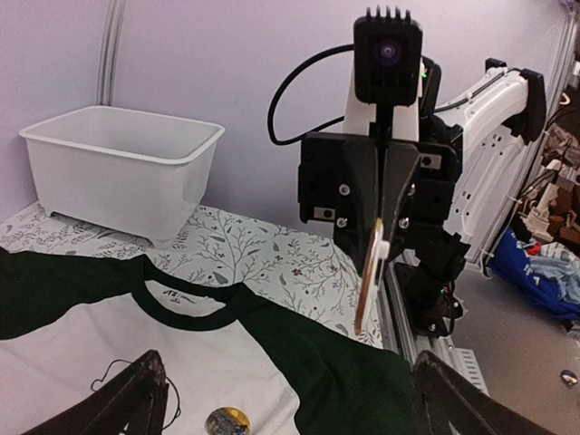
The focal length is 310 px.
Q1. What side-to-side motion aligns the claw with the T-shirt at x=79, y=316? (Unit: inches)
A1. Left 10.4 inches.

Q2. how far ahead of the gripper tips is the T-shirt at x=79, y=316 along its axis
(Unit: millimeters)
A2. About 168 millimeters.

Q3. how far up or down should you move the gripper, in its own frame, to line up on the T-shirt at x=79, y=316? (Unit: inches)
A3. Down 6.5 inches.

